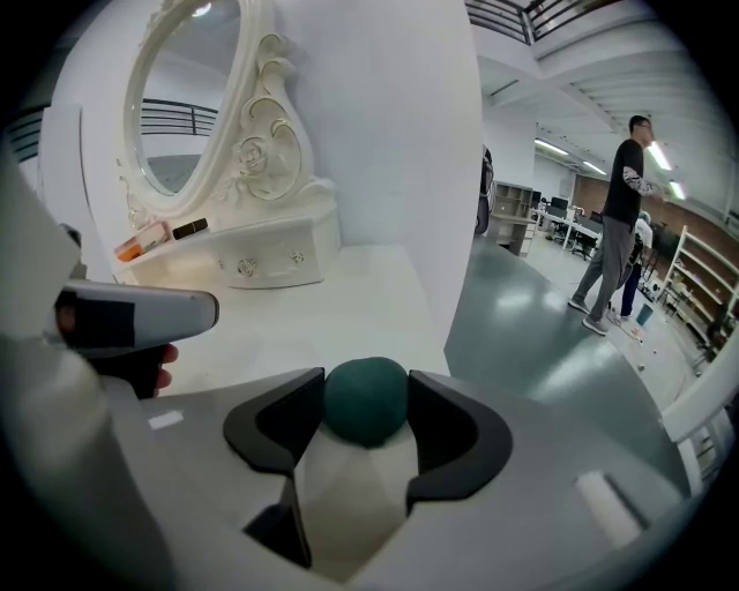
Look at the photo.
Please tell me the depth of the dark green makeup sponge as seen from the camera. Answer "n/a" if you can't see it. About 0.078 m
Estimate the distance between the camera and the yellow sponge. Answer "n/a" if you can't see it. n/a
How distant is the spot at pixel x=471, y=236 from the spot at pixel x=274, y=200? About 0.401 m
